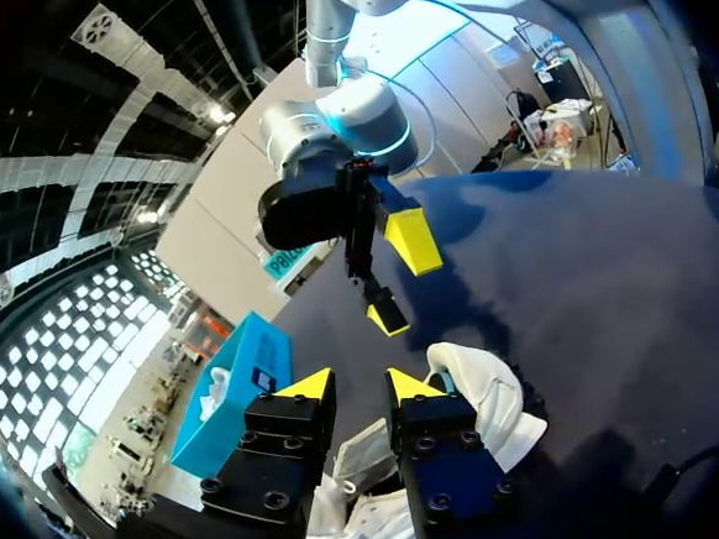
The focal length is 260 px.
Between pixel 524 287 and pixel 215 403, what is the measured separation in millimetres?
656

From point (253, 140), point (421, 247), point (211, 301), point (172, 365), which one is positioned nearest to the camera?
point (421, 247)

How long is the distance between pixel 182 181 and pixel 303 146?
856.8 centimetres

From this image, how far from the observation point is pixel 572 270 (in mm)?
219

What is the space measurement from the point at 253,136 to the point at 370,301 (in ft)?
7.06

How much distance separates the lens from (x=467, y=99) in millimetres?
1947

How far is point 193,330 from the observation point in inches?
135.11

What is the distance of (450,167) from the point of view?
7.120 ft

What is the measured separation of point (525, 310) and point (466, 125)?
95.72 inches

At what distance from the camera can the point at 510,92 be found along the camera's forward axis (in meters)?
1.89

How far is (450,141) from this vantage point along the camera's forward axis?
2.09 metres

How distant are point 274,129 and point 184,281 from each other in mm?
2643

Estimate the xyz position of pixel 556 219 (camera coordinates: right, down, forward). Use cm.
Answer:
(27.1, -6.9, 28.0)

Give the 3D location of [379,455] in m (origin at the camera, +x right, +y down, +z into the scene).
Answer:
(0.014, 0.134, 0.154)

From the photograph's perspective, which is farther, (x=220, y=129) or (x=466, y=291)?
(x=220, y=129)

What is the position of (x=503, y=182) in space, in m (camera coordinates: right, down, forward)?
(0.285, -0.173, 0.441)

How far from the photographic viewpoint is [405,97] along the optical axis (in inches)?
73.33

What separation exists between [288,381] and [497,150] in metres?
2.65

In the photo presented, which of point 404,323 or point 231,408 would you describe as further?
point 231,408

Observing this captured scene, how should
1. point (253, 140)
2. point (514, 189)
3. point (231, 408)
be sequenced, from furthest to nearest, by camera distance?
point (253, 140)
point (514, 189)
point (231, 408)

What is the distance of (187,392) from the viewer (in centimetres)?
515.2

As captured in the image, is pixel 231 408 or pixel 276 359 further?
pixel 276 359

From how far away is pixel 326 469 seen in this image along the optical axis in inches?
10.93
